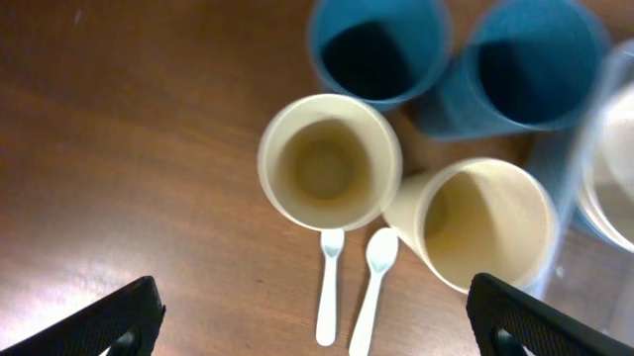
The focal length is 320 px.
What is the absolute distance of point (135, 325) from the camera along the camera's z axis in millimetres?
82

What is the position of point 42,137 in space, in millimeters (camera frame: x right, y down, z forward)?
(-333, -49, 383)

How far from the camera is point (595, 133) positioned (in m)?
0.286

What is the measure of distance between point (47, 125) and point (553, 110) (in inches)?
20.58

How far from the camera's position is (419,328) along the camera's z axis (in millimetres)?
376

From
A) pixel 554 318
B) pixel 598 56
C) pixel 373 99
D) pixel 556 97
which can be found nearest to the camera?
pixel 554 318

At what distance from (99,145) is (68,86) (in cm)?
8.2

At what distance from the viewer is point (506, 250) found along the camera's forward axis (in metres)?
0.235

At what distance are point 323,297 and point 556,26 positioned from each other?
328 mm

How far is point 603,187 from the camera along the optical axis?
369mm

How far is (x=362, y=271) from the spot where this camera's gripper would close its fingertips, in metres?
0.296

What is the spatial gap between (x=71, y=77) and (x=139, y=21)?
0.349 ft

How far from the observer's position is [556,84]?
0.794ft

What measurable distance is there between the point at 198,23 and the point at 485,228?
1.258 ft

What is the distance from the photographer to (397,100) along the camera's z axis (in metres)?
0.214

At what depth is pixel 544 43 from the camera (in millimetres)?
242

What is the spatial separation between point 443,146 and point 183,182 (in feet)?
1.015

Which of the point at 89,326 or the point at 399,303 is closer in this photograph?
the point at 89,326

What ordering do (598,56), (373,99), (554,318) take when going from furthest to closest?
(373,99) → (598,56) → (554,318)

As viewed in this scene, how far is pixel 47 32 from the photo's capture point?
1.265 feet

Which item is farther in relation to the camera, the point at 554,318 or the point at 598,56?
the point at 598,56

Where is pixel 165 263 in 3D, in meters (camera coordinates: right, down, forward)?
(-0.181, 0.101, 0.379)

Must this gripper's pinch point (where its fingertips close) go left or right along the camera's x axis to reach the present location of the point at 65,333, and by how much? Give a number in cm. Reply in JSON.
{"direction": "left", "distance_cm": 4.8}

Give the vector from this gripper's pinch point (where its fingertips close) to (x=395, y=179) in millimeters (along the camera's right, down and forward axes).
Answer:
(52, -33, 117)

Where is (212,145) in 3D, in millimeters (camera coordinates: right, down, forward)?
(-126, -39, 381)

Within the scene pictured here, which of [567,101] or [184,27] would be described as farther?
[184,27]

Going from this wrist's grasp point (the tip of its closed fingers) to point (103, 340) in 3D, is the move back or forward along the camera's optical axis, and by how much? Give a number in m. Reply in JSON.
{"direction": "back", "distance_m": 0.025}
